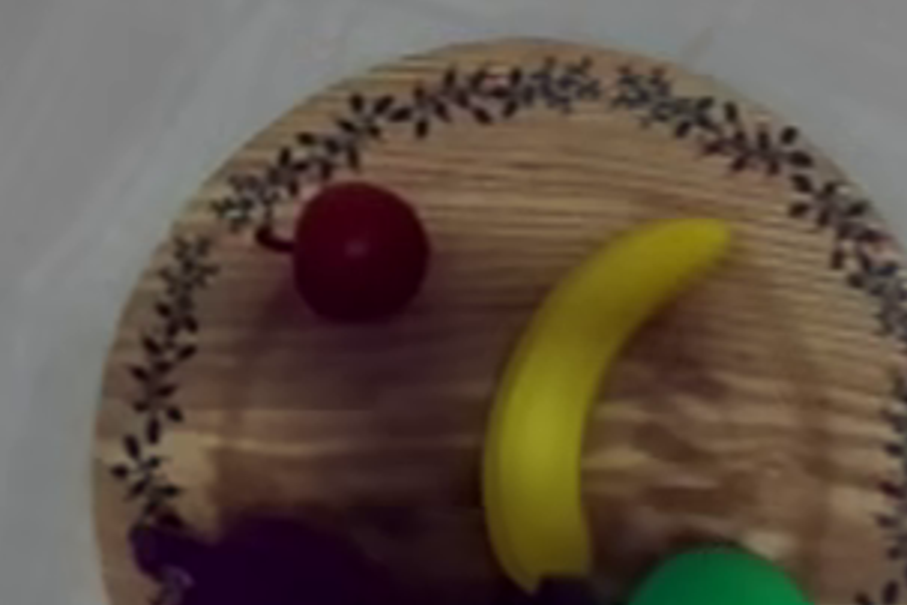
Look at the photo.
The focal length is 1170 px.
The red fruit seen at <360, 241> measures 5 centimetres across.
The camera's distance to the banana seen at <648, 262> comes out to 38 centimetres.
